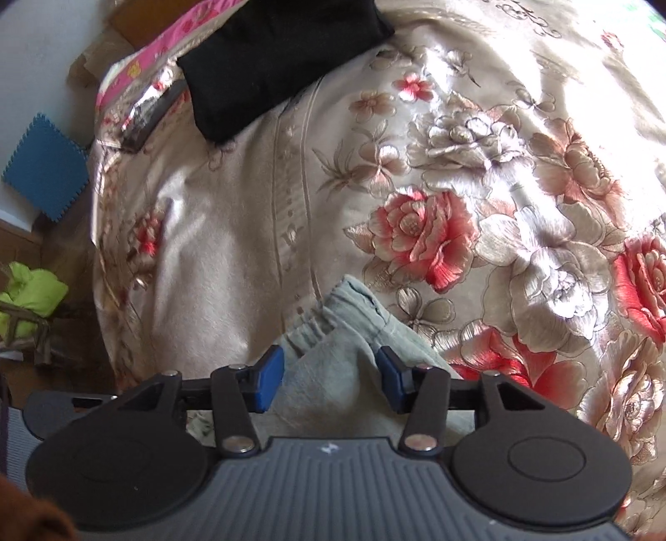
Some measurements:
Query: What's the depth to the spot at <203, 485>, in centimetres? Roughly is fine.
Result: Looks like 4cm.
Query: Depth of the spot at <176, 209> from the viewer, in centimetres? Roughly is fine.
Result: It's roughly 28cm from the lens.
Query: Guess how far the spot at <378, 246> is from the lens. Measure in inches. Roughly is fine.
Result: 8in from the camera.
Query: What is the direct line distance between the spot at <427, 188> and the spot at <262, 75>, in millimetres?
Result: Looks like 204mm.
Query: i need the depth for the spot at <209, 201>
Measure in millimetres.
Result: That's 285mm.
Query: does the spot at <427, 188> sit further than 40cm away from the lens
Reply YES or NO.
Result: NO
